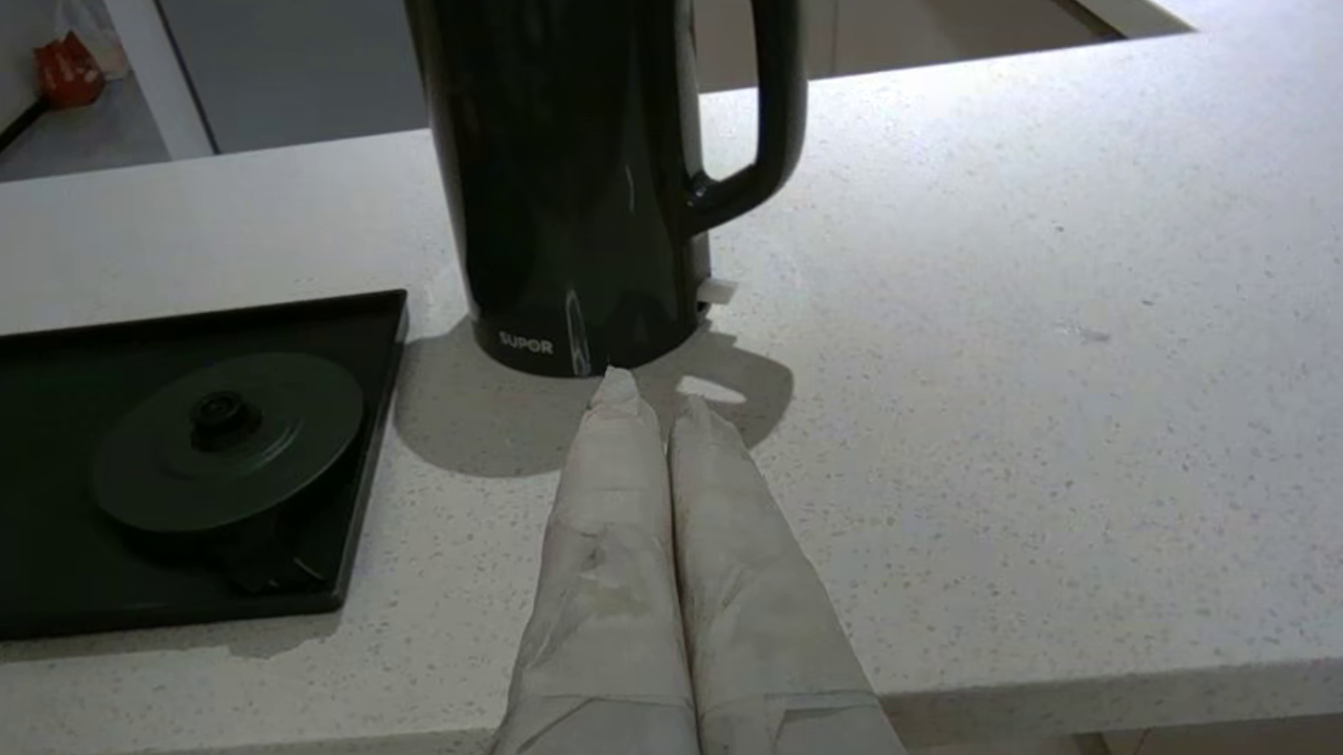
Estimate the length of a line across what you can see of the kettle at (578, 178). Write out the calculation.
Actual size ~ 16.6 cm
Edges: (442, 178), (789, 178)
Size in pixels = 789 - 442 = 347 px
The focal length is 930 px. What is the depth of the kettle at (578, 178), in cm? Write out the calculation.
Distance = focal length * actual size / size in pixels = 930 * 16.6 / 347 = 44.5 cm
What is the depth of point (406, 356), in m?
0.527
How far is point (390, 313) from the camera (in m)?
0.558
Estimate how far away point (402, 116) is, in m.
1.815
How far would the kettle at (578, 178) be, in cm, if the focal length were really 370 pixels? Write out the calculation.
Distance = focal length * actual size / size in pixels = 370 * 16.6 / 347 = 17.7 cm
